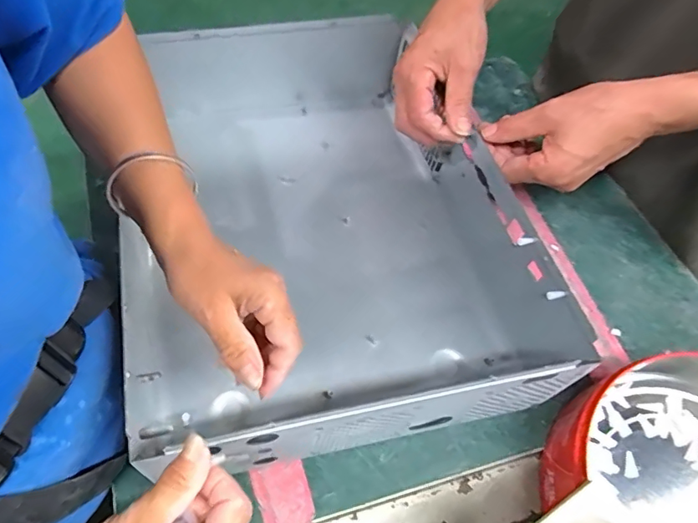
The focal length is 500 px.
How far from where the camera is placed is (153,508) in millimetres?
229

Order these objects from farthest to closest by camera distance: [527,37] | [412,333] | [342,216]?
[527,37], [342,216], [412,333]

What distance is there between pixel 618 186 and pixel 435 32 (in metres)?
0.29

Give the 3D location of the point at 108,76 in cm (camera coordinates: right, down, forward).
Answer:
(-16.1, -12.3, 31.5)

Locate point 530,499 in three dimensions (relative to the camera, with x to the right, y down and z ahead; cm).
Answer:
(14.4, 19.2, 41.7)

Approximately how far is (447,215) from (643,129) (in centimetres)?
18.2

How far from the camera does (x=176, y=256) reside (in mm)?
293

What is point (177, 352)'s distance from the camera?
42.8 cm

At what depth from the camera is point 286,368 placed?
30.1 centimetres

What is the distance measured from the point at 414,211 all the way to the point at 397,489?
277mm

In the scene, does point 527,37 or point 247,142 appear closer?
point 247,142

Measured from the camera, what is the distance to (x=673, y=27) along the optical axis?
0.99 m

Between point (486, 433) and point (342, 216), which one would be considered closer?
point (486, 433)

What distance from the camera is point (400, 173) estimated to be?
1.877 ft

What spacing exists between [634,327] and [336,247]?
0.970ft

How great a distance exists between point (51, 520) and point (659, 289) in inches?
22.26

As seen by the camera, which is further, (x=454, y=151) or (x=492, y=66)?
(x=492, y=66)

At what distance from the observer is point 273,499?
0.39m

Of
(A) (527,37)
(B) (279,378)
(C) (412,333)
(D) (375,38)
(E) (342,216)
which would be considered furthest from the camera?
(A) (527,37)

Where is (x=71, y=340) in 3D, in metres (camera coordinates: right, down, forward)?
(-0.177, 0.050, 0.297)

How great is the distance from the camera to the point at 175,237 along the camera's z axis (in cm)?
29.6

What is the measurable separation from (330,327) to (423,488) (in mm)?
157

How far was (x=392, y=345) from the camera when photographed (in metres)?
0.47
